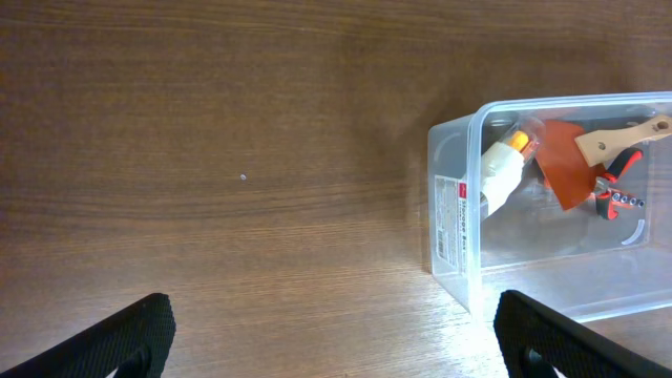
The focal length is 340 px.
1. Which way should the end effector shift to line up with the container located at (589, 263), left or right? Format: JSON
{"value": "right"}
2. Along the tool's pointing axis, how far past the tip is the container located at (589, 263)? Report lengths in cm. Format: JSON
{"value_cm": 25.5}
